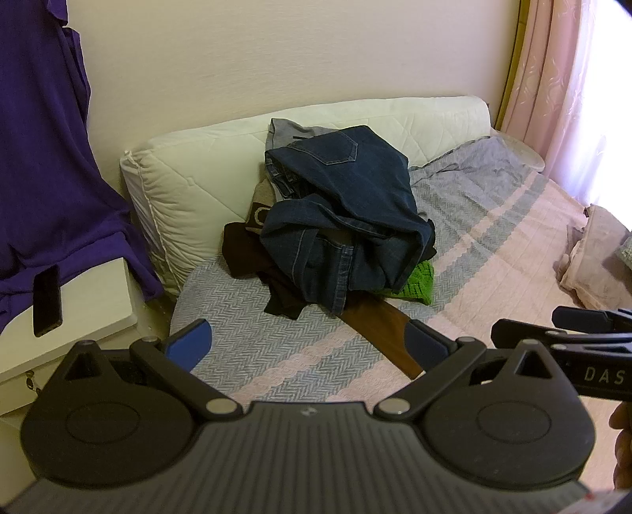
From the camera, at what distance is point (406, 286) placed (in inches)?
22.51

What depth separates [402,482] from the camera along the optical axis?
0.132ft

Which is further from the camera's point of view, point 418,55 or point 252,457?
point 418,55

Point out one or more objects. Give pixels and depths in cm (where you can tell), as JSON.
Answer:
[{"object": "green knit", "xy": [419, 285], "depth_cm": 57.8}, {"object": "white nightstand", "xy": [87, 316]}, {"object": "purple shirt", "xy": [51, 158]}, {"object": "dark phone", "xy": [47, 305]}, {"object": "bedspread", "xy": [494, 253], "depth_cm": 69.6}, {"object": "white quilted pillow", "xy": [190, 182], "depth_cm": 50.3}]

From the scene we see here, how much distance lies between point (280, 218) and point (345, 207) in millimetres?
109

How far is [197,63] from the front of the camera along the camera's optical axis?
1.450 feet

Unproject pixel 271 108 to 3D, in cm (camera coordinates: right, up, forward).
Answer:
(-10.6, 36.3, 61.0)

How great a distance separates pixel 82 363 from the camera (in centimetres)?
7.0

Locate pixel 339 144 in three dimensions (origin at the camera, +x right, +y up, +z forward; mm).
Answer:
(43, 226, 526)

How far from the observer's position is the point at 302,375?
460 millimetres

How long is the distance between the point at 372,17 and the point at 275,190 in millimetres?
561

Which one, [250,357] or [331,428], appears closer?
[331,428]

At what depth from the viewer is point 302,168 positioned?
49.6 centimetres

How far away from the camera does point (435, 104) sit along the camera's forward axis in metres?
0.832

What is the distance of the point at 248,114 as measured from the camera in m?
0.588

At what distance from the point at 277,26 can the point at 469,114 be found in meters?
0.841

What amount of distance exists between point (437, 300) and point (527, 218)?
22.54 inches

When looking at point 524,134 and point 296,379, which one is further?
point 524,134
